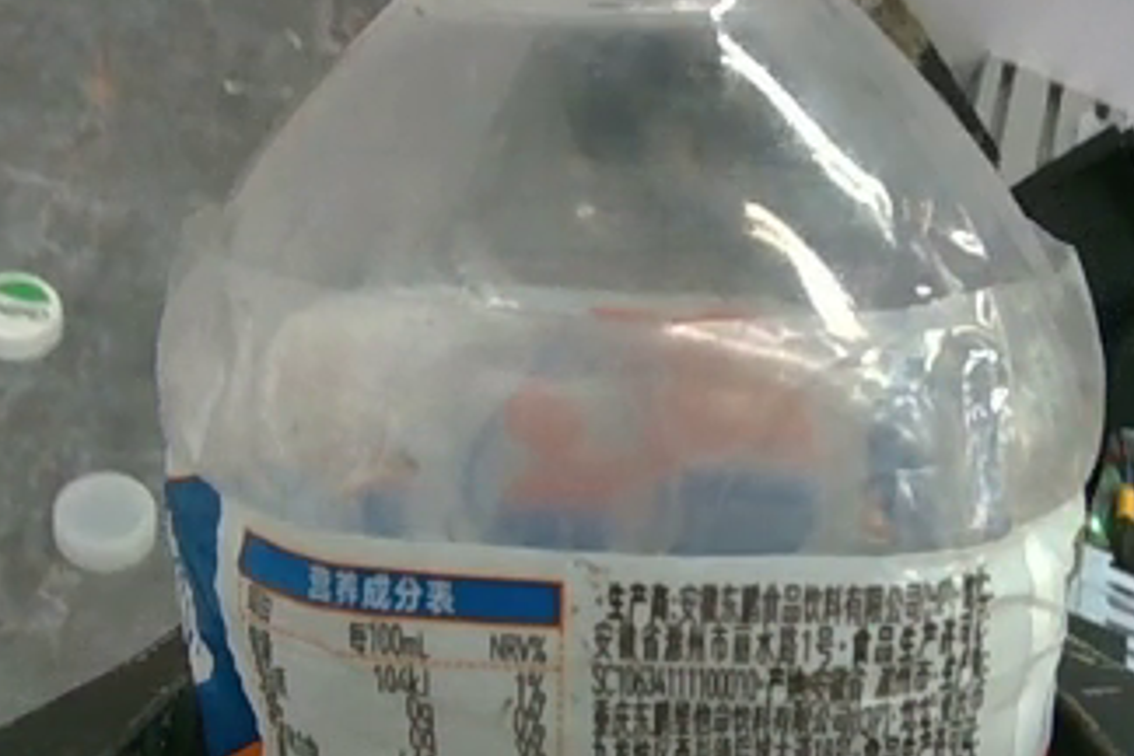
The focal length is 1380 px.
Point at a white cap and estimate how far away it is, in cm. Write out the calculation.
Location: (106, 512)
Endpoints: (105, 474), (105, 572)
Span in the image = 572 - 474 = 98 px
Physical span ≈ 3.4 cm
Depth = focal length · physical span / span in the image = 1380 · 3.4 / 98 = 47.9 cm
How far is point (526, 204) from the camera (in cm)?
8.4
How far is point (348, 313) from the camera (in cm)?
8.3
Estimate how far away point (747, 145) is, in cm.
8.6
